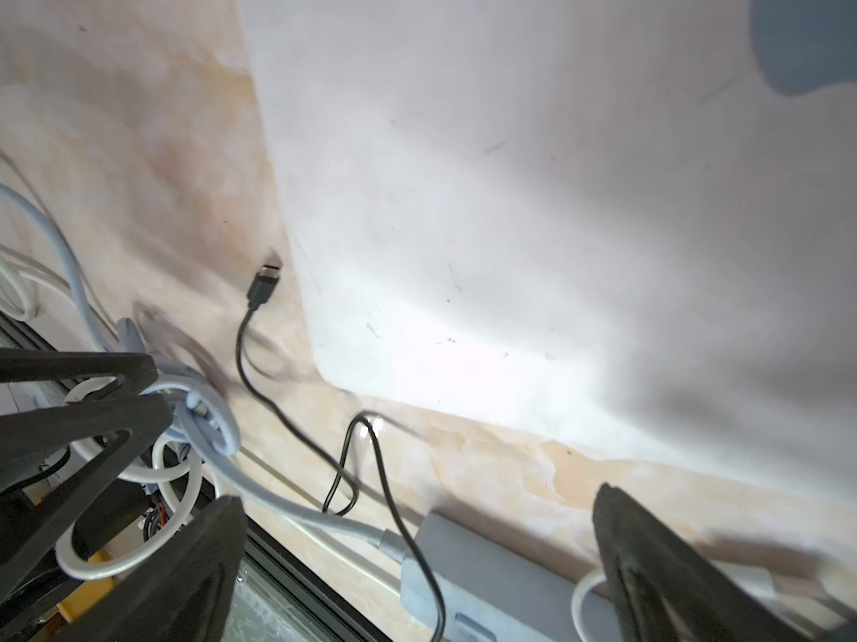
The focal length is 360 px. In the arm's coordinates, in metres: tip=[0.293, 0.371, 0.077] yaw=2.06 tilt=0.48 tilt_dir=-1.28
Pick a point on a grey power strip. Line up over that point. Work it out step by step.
Grey power strip: at (509, 600)
Where the gripper would land: (479, 410)
Error right in the image ~ 0.021 m
Error up in the image ~ -0.080 m
Image right, in the arm's axes = (cos(yaw), sin(yaw)) = (cos(2.06), sin(2.06)) = (-0.470, 0.883)
Image up, in the arm's axes = (-sin(yaw), cos(yaw)) = (-0.883, -0.470)
Move = error right * image right + error up * image up = 0.021 * (-0.470, 0.883) + (-0.080) * (-0.883, -0.470) = (0.061, 0.056) m
New position = tip + move = (0.293, 0.371) + (0.061, 0.056) = (0.354, 0.427) m
Length of the move = sqrt(0.061**2 + 0.056**2) = 0.083 m
Lined up before the move (within 0.02 m)? 0.083 >= 0.02, so no
